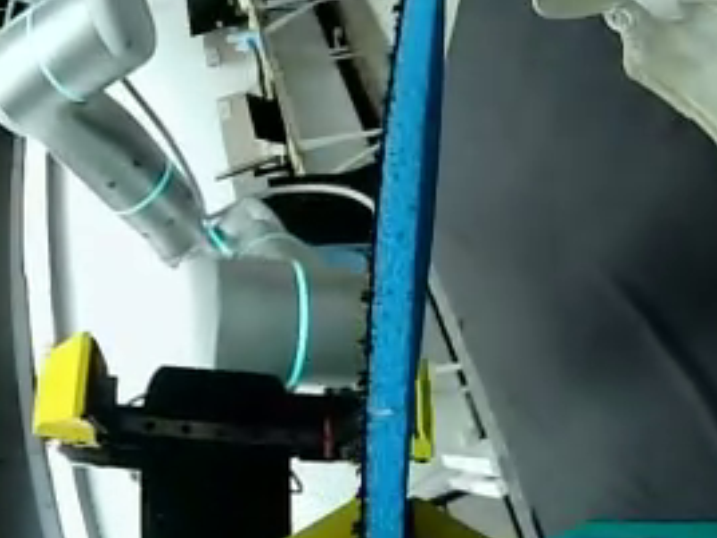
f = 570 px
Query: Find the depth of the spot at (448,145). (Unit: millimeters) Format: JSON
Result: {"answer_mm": 847}
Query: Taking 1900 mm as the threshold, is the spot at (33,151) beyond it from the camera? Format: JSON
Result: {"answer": true}
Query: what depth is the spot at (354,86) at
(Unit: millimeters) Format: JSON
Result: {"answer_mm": 4135}
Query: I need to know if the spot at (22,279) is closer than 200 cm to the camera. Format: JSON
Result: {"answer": false}
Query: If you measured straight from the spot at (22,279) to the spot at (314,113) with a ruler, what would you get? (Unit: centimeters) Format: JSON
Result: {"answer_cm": 230.4}
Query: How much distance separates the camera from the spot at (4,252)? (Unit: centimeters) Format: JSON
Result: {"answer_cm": 310.5}
